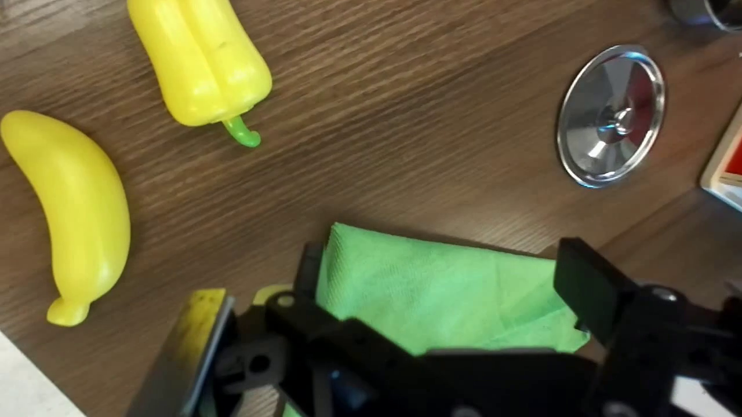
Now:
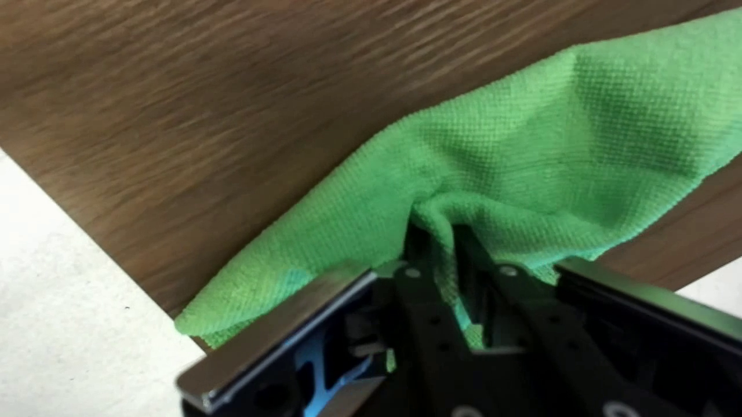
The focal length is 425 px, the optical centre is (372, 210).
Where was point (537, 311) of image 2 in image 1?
on the gripper
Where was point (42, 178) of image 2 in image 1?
out of view
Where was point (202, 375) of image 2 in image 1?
on the gripper
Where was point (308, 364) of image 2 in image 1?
on the gripper
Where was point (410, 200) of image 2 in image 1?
out of view
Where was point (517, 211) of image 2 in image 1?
out of view
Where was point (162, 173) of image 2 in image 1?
out of view
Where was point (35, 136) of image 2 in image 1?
out of view
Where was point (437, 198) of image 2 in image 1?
out of view
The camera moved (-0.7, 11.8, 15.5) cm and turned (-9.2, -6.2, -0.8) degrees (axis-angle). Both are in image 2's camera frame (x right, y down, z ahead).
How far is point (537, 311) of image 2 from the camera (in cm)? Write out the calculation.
In image 1: it moves with the camera, so can't triangulate
Depth: about 10.2 cm
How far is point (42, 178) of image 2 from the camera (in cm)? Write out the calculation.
In image 1: out of view, so can't triangulate
Depth: about 13.8 cm
